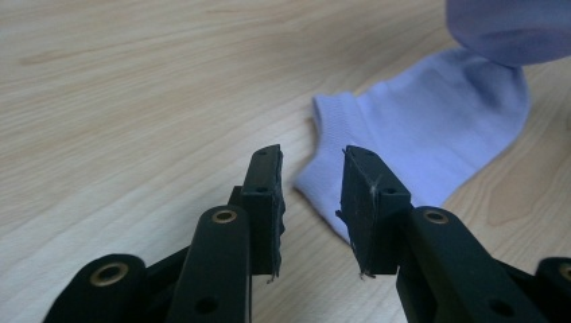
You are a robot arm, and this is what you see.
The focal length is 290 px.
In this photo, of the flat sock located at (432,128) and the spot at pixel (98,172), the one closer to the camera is the spot at pixel (98,172).
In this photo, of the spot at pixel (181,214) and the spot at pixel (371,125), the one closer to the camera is the spot at pixel (181,214).
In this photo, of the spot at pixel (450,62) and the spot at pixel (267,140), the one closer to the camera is the spot at pixel (267,140).
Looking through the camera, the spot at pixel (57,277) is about 113 mm away.
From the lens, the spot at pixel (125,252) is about 122 mm away.
